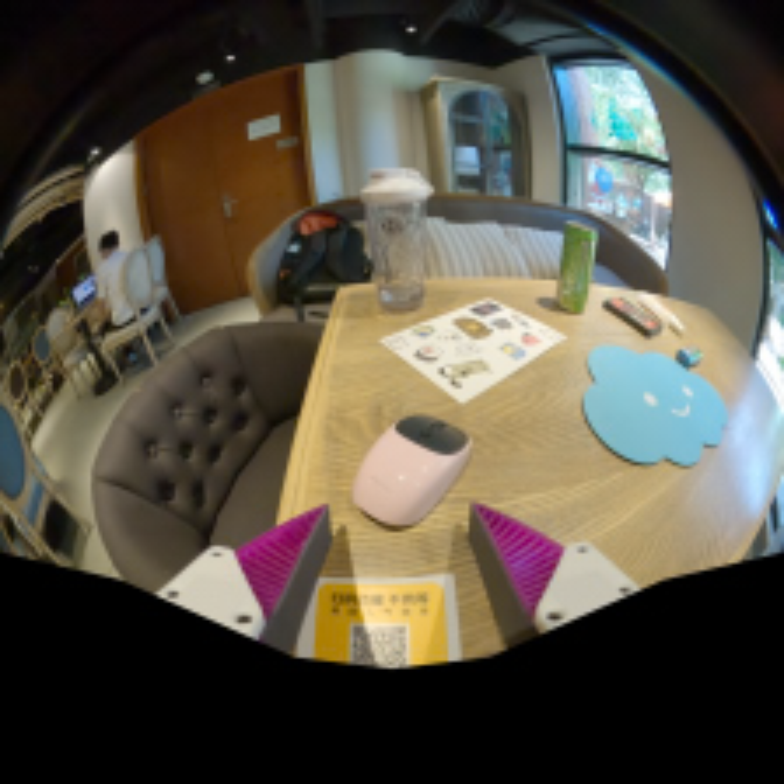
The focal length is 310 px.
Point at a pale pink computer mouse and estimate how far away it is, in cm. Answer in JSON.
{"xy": [411, 470], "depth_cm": 20.7}
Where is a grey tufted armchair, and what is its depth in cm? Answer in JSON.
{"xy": [194, 460], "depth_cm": 48.2}
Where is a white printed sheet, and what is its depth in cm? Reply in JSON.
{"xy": [470, 348], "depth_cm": 36.6}
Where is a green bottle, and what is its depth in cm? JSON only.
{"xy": [579, 253], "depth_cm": 37.0}
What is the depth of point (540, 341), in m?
0.372
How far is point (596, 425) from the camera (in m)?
0.251
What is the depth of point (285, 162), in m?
2.102
